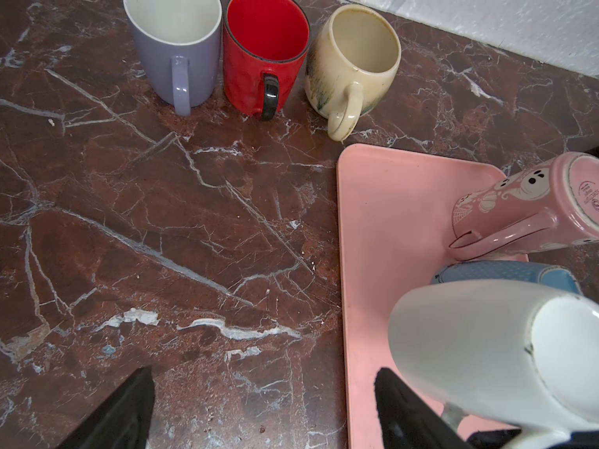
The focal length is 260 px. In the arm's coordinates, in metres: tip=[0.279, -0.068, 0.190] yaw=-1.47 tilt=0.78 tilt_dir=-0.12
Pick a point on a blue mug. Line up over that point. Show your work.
Blue mug: pixel (503, 271)
Spot straight below the gripper: (227, 343)
Gap right in the picture ≈ 0.257 m
Gap up in the picture ≈ 0.060 m
Picture right, in the arm's axes = (cos(yaw), sin(yaw)) = (cos(-1.47), sin(-1.47)) = (0.101, -0.995)
Picture up, in the arm's axes = (-sin(yaw), cos(yaw)) = (0.995, 0.101)
Move = gap right × picture right + gap up × picture up = 0.257 × (0.101, -0.995) + 0.060 × (0.995, 0.101) = (0.086, -0.250) m
New position = tip + move = (0.279, -0.068) + (0.086, -0.250) = (0.365, -0.318) m
Length of the move = √(0.086² + (-0.250)²) = 0.264 m
Lined up already (within 0.02 m)? 0.264 ≥ 0.02, so no
